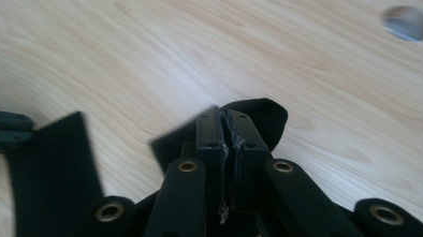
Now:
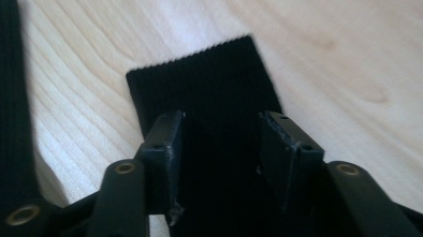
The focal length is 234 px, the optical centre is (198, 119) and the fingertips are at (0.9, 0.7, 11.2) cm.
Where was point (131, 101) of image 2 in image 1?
[156, 159]
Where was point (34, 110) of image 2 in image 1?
[101, 176]
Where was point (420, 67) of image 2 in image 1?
[330, 100]
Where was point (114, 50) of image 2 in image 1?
[141, 131]
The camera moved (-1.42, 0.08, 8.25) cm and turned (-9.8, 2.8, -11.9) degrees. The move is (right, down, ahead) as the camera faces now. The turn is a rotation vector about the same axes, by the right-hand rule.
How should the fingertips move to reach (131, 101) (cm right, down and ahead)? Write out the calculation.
Same point in image 1: (156, 159)
Lens distortion: small, but the point shifts too little to triangulate reliably
Depth ≈ 12.3 cm
Right of the camera = (x - centre x) · depth / focal length = (131 - 198) · 12.3 / 234 = -3.5 cm
Down from the camera = (y - centre y) · depth / focal length = (101 - 119) · 12.3 / 234 = -0.9 cm
Offset = (right, down, depth) - fingertips = (-3.5, -0.9, 12.3) - (0.9, 0.7, 11.2) = (-4.4, -1.6, 1.1) cm
Is that point where the fingertips would close? no
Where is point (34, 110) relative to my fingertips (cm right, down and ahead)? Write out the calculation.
Same point in image 1: (101, 176)
Lens distortion: small
Without the rotation = (101, 176) rotated by (9.8, -2.8, 11.9) degrees = (84, 114)
Parallax in x = 84 - 34 = 50 px
Pixels from centre = 84 - 198 = -114 px
Depth = (focal length · move right - pixels from centre · move ahead) / parallax = (234 · (-1.42) - (-114) · 8.25) / 50 = (-332.28 - (-940.5)) / 50 = 608.22 / 50 = 12.2 cm
Right of the camera = (x - centre x) · depth / focal length = (34 - 198) · 12.2 / 234 = -8.6 cm
Down from the camera = (y - centre y) · depth / focal length = (110 - 119) · 12.2 / 234 = -0.5 cm
Offset = (right, down, depth) - fingertips = (-8.6, -0.5, 12.2) - (0.9, 0.7, 11.2) = (-9.5, -1.2, 1.0) cm
Is that point where the fingertips would close? no
